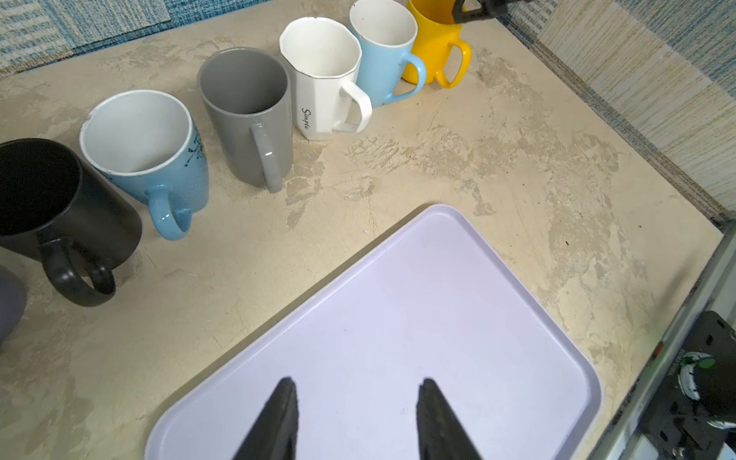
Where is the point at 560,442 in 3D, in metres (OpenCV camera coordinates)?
(0.195, 0.200, 0.315)

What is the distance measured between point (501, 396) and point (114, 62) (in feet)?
1.969

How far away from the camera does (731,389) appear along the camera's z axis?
311 millimetres

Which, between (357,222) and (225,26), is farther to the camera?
(225,26)

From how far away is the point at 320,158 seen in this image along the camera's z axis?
39.3 cm

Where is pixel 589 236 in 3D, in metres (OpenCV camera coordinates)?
(0.306, 0.008, 0.422)

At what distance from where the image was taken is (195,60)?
417 mm

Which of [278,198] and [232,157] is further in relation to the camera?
[278,198]

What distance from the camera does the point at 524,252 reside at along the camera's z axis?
0.393 metres

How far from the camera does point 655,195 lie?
47.3 cm

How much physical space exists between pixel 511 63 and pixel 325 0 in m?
0.339

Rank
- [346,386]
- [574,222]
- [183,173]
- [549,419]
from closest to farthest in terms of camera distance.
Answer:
1. [183,173]
2. [346,386]
3. [549,419]
4. [574,222]

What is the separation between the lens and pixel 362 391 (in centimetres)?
30.0

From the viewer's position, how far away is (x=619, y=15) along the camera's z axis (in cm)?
48.7

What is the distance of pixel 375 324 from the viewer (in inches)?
12.83

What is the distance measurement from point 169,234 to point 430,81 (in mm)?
396

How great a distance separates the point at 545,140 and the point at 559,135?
3.3 centimetres

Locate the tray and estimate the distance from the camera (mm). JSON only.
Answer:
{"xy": [420, 289], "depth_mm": 348}
